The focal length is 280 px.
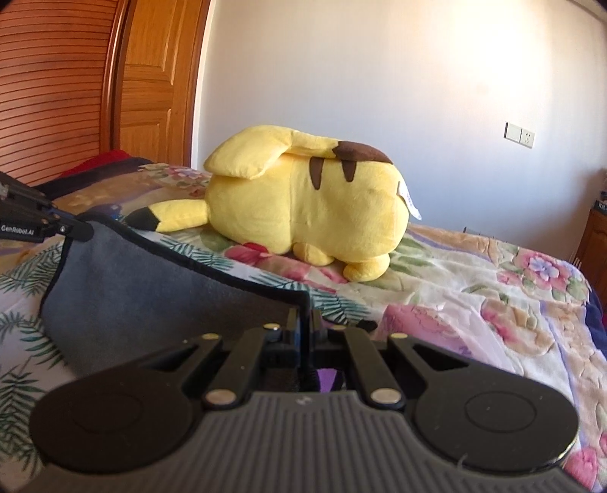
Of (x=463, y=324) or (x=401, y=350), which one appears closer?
(x=401, y=350)

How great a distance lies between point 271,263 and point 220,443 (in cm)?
40.0

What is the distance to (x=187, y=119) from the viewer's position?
1524 millimetres

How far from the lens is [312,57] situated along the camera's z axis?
3.992ft

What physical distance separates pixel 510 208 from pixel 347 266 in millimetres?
1162

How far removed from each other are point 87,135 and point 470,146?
1518 mm

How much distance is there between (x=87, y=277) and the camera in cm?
17.7

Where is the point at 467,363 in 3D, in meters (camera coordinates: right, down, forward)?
(0.045, 0.032, 0.064)

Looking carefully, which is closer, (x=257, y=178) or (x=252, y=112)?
(x=257, y=178)

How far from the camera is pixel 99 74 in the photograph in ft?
1.787

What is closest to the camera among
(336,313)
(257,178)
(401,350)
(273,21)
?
(401,350)

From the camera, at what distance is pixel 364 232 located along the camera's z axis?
0.414 meters

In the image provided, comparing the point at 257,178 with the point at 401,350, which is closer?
the point at 401,350

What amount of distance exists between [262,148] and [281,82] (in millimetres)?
1160

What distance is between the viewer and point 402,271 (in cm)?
47.3

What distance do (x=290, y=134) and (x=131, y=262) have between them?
357 millimetres

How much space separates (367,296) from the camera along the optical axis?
16.24 inches

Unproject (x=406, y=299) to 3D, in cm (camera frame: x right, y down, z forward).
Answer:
(15.2, 7.7, 39.9)

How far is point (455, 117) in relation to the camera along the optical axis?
107.9cm

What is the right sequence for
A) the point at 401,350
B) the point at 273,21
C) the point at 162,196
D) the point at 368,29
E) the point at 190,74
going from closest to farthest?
the point at 401,350
the point at 162,196
the point at 368,29
the point at 273,21
the point at 190,74

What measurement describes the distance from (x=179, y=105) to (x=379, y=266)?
1595 millimetres

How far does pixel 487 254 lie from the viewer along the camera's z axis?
563mm

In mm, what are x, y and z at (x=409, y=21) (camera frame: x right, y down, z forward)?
(508, -1107, 967)
